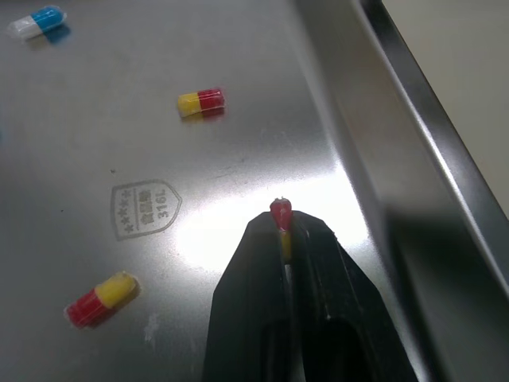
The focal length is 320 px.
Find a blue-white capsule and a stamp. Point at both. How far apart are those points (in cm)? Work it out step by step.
Blue-white capsule: at (48, 17), depth ≈ 13.3 cm
Stamp: at (145, 207), depth ≈ 10.9 cm
Difference in the image plane ≈ 9.4 cm
Depth difference = 13.3 − 10.9 = 2.4 cm
Distance = √(difference in the image plane² + depth difference²) = √(9.4² + 2.4²) = 9.7 cm
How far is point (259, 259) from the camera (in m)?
0.073
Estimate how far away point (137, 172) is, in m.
0.114
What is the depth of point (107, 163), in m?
0.115
